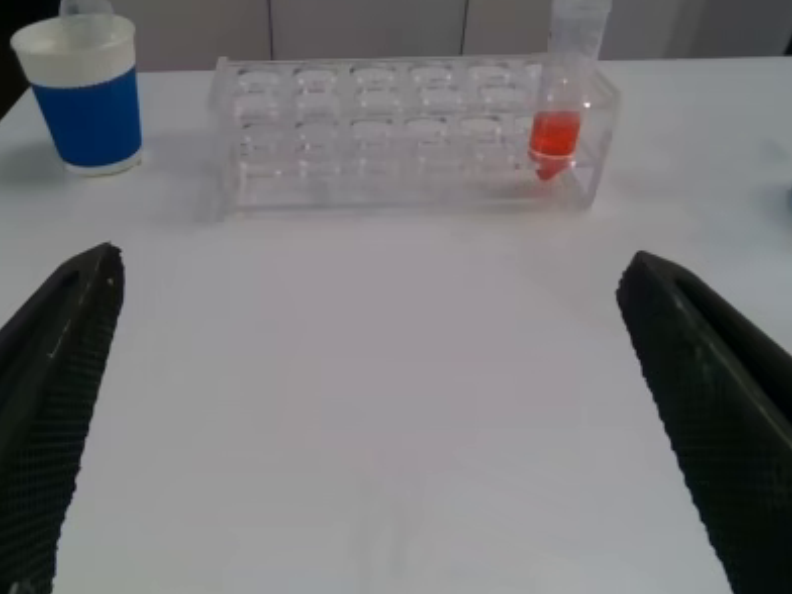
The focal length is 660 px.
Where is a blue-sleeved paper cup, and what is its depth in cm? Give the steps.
Pixel: (81, 79)
Edges: (36, 99), (135, 93)
Span in the image = sqrt((135 - 36)**2 + (99 - 93)**2) = 99 px
Actual span ~ 6.3 cm
Depth = focal length * actual span / span in the image = 660 * 6.3 / 99 = 42.0 cm
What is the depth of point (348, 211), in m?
0.42
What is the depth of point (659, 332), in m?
0.11
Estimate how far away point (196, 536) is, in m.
0.25
